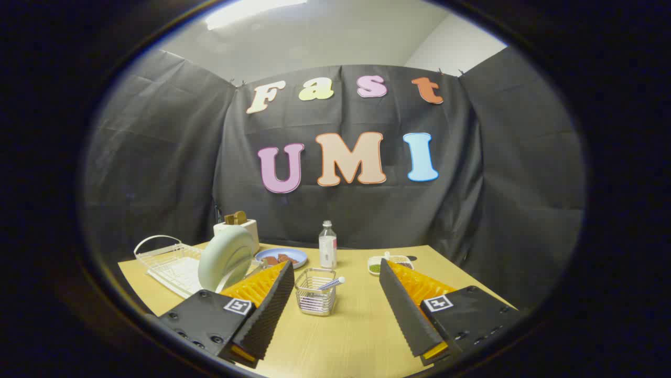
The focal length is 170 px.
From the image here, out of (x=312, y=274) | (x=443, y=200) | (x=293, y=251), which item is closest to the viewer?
(x=312, y=274)

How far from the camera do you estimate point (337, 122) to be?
0.90 m

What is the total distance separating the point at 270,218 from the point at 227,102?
1153 millimetres

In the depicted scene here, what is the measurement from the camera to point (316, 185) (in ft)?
2.98

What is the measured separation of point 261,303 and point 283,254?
24.78 inches

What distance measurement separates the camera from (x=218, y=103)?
885 mm

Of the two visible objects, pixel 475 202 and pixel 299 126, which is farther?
pixel 299 126

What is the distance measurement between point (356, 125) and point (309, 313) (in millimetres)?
970

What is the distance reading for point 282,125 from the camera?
0.94 m

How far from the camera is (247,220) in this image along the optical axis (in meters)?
0.70

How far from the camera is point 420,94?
0.82m

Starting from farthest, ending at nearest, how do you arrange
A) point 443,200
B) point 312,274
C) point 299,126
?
point 299,126, point 443,200, point 312,274

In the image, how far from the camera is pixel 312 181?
2.989 feet

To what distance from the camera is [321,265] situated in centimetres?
54.1

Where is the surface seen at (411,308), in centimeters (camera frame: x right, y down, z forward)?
(4.0, 7.2, 7.0)

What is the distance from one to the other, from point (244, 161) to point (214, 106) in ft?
2.08

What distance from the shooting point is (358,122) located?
0.89 m

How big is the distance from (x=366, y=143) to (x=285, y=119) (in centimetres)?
53.4

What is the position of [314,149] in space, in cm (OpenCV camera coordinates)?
(-14.4, -29.4, 91.0)

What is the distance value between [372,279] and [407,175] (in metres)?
0.62

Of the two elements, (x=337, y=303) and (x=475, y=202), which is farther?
(x=475, y=202)

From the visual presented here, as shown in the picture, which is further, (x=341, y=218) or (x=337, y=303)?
(x=341, y=218)

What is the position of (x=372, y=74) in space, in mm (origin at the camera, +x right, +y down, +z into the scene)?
(223, -952, 879)
